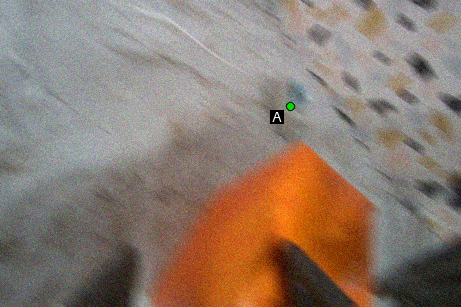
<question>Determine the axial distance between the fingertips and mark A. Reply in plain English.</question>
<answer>About 27.9 cm along the axis.</answer>
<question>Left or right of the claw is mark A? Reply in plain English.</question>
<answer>That's right.</answer>
